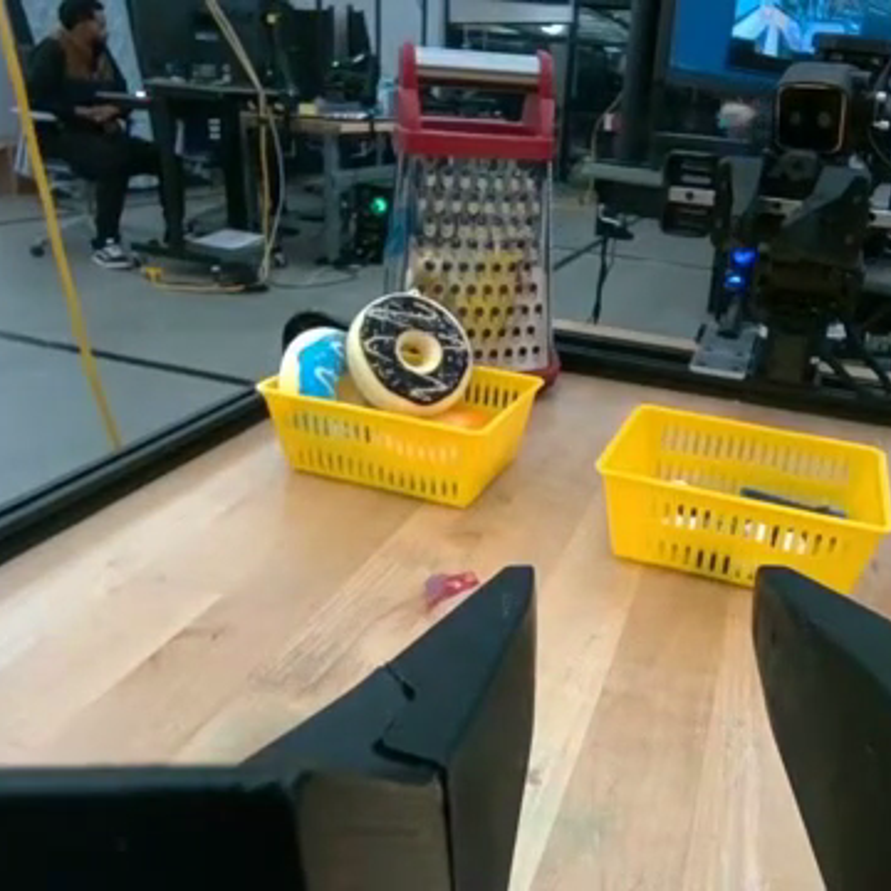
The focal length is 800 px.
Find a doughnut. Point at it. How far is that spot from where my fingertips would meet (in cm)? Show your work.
Where the fingertips would meet: pixel (642, 594), depth ≈ 11.0 cm
Doughnut: pixel (409, 357), depth ≈ 51.5 cm
Forward = object depth - fingertip depth = 51.5 - 11.0 = 40.5 cm
Right of the fingertips ≈ -11.2 cm
Down from the fingertips ≈ -8.1 cm
Straight-line distance = √(forward² + right² + down²) = √(40.5² + (-11.2)² + (-8.1)²) = 42.8 cm
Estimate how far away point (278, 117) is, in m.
4.225
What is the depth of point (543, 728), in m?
0.319
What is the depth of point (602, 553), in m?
0.450
